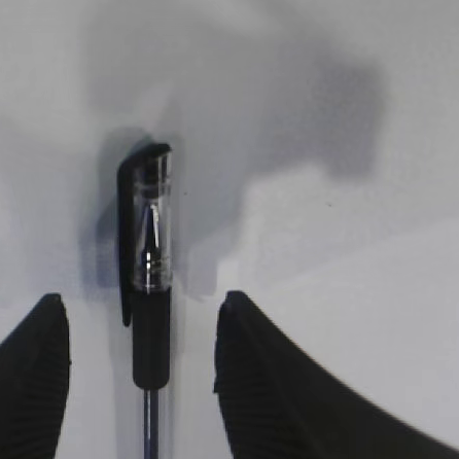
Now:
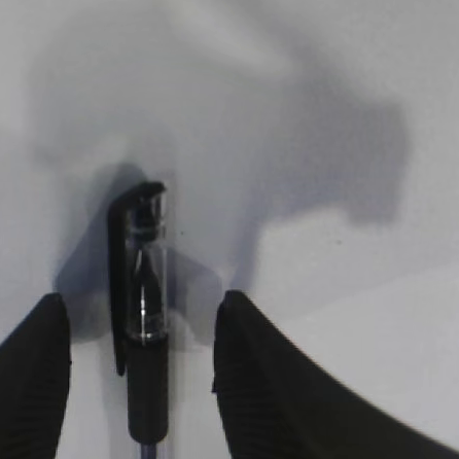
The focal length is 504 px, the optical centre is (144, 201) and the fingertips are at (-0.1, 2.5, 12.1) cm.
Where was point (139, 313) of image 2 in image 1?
[145, 266]
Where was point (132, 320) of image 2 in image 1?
[138, 273]
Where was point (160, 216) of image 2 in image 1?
[165, 174]
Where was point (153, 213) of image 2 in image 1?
[160, 171]
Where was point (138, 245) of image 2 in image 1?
[145, 201]
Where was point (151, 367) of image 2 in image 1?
[155, 318]
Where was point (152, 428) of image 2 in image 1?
[155, 375]
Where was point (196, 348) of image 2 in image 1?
[197, 297]
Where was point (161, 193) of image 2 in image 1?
[167, 153]
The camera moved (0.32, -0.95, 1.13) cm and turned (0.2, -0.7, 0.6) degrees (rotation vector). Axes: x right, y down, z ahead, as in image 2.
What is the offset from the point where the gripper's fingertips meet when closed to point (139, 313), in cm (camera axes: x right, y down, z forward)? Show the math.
Same point in image 1: (145, 266)
Lens distortion: small
Corrected for the turn = (145, 266) rotated by (-0.2, 0.7, -0.6) degrees = (152, 268)
Disparity in y = 268 - 313 = -45 px
Pixels from centre = 268 - 201 = 67 px
Depth = (focal length × move down - pixels from centre × move ahead) / disparity = (504 × (-0.95) - 67 × 1.13) / (-45) = (-478.8 - 75.71) / (-45) = -554.51 / (-45) = 12.3 cm
Right of the camera = (x - centre x) × depth / focal length = (139 - 144) × 12.3 / 504 = -0.1 cm
Down from the camera = (y - centre y) × depth / focal length = (313 - 201) × 12.3 / 504 = 2.7 cm
From the fingertips = (right, down, depth) - fingertips = (-0.1, 2.7, 12.3) - (-0.1, 2.5, 12.1) = (0.0, 0.2, 0.2) cm
Between the fingers? yes
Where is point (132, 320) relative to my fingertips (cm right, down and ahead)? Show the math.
Same point in image 1: (138, 273)
Lens distortion: small
Corrected for the turn = (138, 273) rotated by (-0.2, 0.7, -0.6) degrees = (145, 275)
Disparity in y = 275 - 320 = -45 px
Pixels from centre = 275 - 201 = 74 px
Depth = (focal length × move down - pixels from centre × move ahead) / disparity = (504 × (-0.95) - 74 × 1.13) / (-45) = (-478.8 - 83.62) / (-45) = -562.42 / (-45) = 12.5 cm
Right of the camera = (x - centre x) × depth / focal length = (132 - 144) × 12.5 / 504 = -0.3 cm
Down from the camera = (y - centre y) × depth / focal length = (320 - 201) × 12.5 / 504 = 3.0 cm
From the fingertips = (right, down, depth) - fingertips = (-0.3, 3.0, 12.5) - (-0.1, 2.5, 12.1) = (-0.2, 0.5, 0.4) cm
Between the fingers? yes
